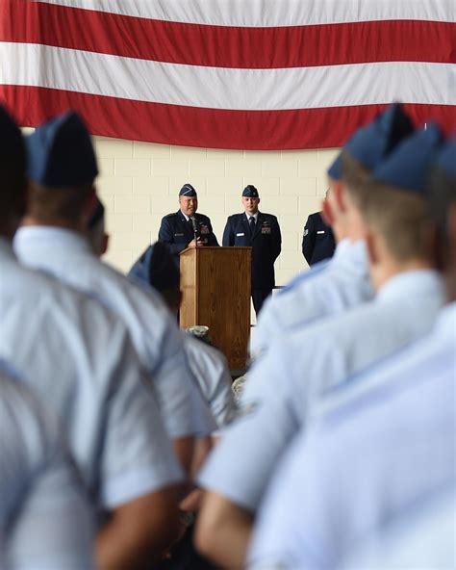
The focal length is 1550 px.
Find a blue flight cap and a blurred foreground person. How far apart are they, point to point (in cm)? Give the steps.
Blue flight cap: pixel (375, 140), depth ≈ 325.2 cm
Blurred foreground person: pixel (341, 345), depth ≈ 280.5 cm
Offset in the image plane ≈ 42.5 cm
Depth offset = 325.2 - 280.5 = 44.7 cm
Total distance = √(offset in the image plane² + depth offset²) = √(42.5² + 44.7²) = 61.7 cm
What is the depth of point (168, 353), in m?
3.037
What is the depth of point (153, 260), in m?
3.986
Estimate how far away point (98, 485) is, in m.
2.738
